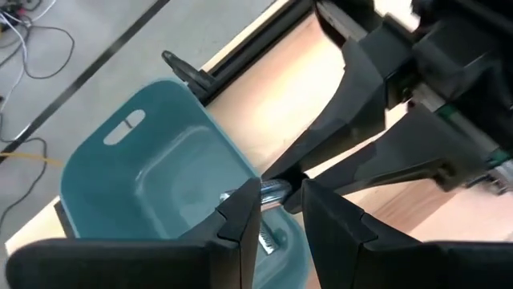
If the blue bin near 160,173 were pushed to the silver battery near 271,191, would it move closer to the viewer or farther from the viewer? closer
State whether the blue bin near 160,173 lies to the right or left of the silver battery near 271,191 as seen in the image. left
